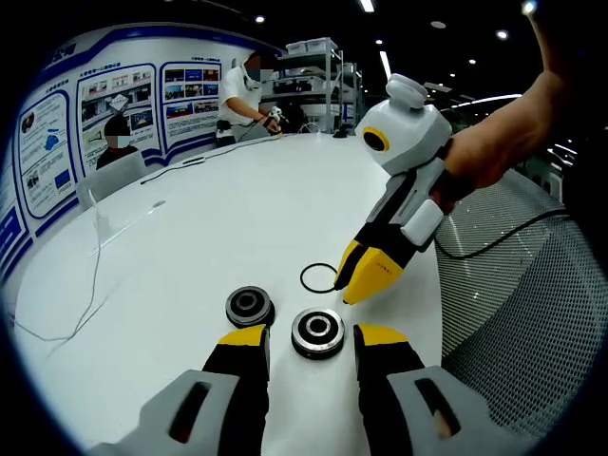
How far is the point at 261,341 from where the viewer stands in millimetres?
91

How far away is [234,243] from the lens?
26.9cm

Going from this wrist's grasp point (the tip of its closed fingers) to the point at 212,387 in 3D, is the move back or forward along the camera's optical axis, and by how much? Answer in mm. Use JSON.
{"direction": "back", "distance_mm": 65}

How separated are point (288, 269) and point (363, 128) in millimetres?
167

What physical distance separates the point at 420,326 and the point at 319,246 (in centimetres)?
15.9

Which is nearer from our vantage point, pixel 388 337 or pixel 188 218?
pixel 388 337

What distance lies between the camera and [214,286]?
0.202 meters

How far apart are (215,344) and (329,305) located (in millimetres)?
113

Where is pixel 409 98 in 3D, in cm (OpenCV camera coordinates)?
(7.9, -10.5, 11.5)

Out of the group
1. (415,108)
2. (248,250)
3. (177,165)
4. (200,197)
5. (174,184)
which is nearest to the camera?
(415,108)

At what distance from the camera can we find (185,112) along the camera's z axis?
170.9cm

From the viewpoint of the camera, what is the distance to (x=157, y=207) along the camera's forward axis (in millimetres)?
394

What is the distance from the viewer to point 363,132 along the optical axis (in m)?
0.155

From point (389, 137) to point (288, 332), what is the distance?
184 millimetres

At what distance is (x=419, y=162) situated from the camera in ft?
0.459

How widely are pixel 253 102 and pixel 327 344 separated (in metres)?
1.668

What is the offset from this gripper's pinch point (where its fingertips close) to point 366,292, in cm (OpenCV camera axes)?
(3.9, -1.5, 2.4)

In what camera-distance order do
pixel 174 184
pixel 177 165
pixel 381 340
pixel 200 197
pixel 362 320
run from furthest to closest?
pixel 177 165 > pixel 174 184 > pixel 200 197 > pixel 362 320 > pixel 381 340

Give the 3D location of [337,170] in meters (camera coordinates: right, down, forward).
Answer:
(0.087, -0.186, 0.574)

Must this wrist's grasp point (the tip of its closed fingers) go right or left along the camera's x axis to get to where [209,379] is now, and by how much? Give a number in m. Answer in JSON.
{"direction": "left", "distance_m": 0.041}

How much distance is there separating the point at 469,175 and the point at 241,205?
36.7 cm

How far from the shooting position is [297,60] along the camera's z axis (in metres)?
1.821

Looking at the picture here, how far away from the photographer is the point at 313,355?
133 millimetres

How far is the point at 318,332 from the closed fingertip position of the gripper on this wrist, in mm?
31

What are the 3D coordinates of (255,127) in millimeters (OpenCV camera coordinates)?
(-426, -840, 1409)

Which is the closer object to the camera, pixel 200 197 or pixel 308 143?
pixel 200 197
